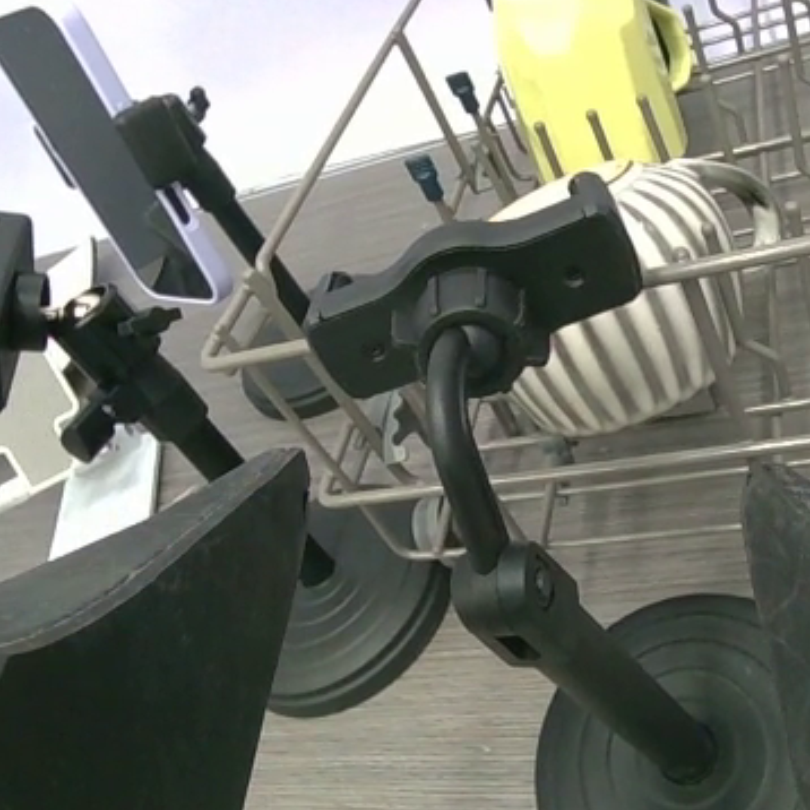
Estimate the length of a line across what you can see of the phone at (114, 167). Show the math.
Physical span ≈ 14.5 cm
Edges: (21, 10), (193, 302)
Span in pixels = √((193 - 21)² + (302 - 10)²) = 339 px
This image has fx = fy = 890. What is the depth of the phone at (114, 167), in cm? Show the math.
Distance from the camera = focal length × physical span / span in pixels = 890 × 14.5 / 339 = 38.1 cm
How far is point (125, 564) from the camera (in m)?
0.094
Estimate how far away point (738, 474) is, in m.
0.366
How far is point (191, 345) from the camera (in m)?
0.615
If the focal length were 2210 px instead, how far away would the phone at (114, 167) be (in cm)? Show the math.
Distance from the camera = focal length × physical span / span in pixels = 2210 × 14.5 / 339 = 94.5 cm
